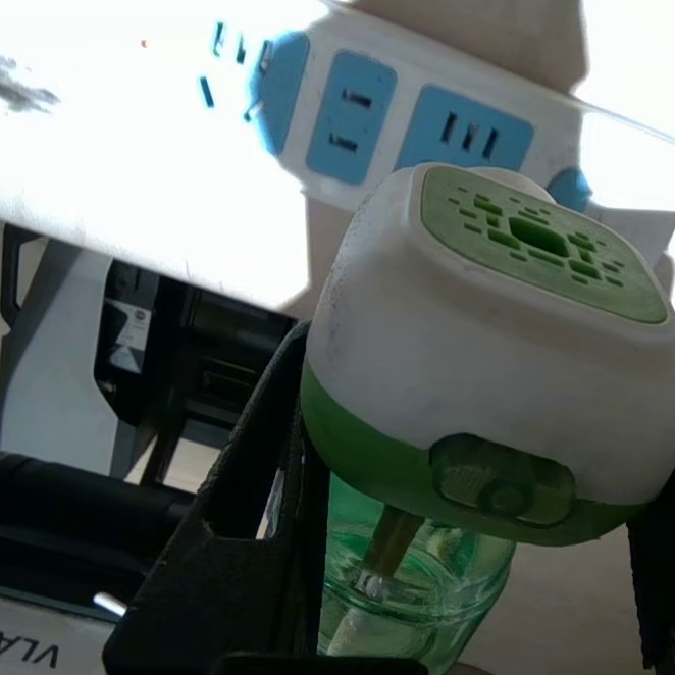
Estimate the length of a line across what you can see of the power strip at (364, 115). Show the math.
Actual span: about 16.5 cm
Edge pixels: (195, 50), (663, 232)
Span in pixels = sqrt((663 - 195)^2 + (232 - 50)^2) = 502 px
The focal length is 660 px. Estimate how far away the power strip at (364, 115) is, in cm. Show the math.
Depth = focal length * actual span / span in pixels = 660 * 16.5 / 502 = 21.7 cm
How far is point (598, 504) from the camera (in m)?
0.091
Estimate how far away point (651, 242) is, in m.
0.230
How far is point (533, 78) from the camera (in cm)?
20.8
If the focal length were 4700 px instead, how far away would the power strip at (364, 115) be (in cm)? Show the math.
Depth = focal length * actual span / span in pixels = 4700 * 16.5 / 502 = 154.5 cm
